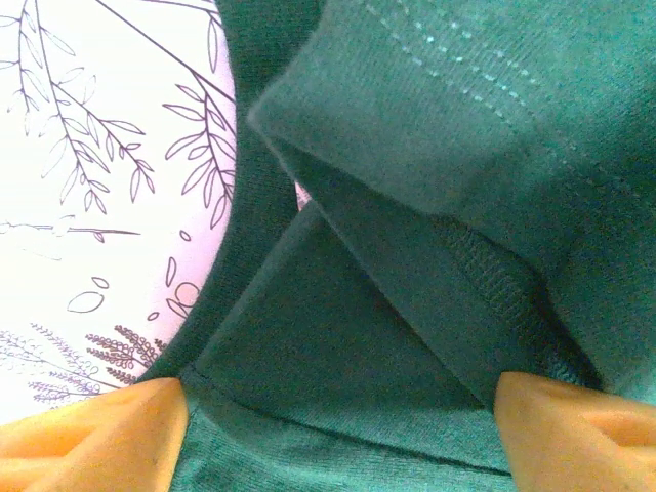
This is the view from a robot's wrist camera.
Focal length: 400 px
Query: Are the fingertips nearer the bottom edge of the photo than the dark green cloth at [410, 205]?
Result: Yes.
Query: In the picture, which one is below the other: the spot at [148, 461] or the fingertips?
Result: In the picture, the spot at [148, 461] is below the fingertips.
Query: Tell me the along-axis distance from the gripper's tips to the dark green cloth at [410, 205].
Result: Approx. 9mm.
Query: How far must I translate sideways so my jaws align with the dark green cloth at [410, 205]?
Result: Looks like 15mm to the right.
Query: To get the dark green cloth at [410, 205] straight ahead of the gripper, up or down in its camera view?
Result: It's up.
